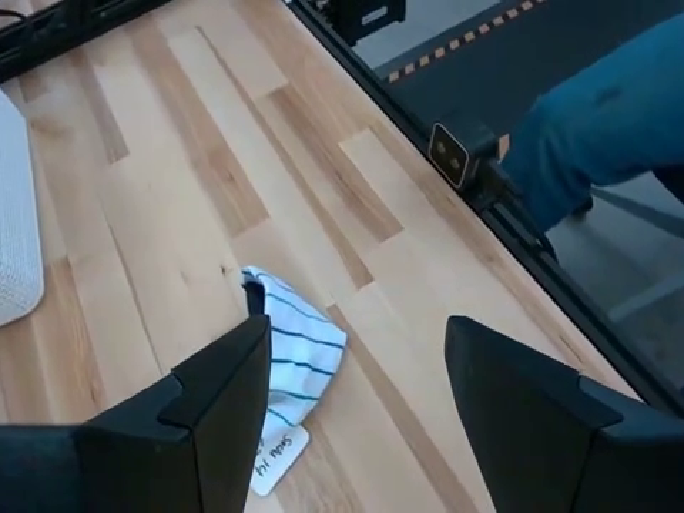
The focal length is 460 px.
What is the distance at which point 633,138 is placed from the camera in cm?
71.0

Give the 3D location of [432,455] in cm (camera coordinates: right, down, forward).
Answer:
(5.8, 12.8, 29.8)

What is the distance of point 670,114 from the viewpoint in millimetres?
678

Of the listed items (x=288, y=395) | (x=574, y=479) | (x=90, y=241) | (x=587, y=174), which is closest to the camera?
(x=574, y=479)

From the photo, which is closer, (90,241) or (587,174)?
(90,241)

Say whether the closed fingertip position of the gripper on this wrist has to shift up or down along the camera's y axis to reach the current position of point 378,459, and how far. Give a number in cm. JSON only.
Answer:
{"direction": "down", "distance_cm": 11.2}

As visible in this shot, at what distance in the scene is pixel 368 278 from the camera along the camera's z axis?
36.2 centimetres

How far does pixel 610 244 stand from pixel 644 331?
230mm

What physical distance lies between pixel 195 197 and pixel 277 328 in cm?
18.4

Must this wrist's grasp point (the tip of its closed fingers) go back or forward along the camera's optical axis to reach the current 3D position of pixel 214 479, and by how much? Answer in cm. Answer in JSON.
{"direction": "back", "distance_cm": 4.2}

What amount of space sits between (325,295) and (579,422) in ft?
0.99

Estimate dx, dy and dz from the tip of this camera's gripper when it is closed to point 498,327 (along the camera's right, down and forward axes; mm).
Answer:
(106, 30, 223)

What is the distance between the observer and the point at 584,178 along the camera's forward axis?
79.5 cm

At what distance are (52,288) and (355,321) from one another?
0.27 meters

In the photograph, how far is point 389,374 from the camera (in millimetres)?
325

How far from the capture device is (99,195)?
434 mm

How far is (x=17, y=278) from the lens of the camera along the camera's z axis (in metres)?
0.35

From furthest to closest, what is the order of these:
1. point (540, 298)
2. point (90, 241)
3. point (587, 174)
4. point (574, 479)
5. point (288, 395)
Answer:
point (587, 174) > point (90, 241) > point (540, 298) > point (288, 395) > point (574, 479)

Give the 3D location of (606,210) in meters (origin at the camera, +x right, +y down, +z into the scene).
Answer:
(0.702, -0.123, 1.261)

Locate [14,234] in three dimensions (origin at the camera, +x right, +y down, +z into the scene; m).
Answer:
(-0.278, -0.019, 0.375)

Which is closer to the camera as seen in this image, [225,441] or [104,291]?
[225,441]

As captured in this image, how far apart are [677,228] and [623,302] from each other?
0.679 feet

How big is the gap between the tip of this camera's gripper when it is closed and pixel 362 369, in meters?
0.23

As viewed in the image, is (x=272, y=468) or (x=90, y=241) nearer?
(x=272, y=468)

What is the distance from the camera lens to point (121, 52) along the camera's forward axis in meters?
0.54

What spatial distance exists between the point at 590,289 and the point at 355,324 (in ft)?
3.35

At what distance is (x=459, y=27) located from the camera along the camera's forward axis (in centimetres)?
163.4
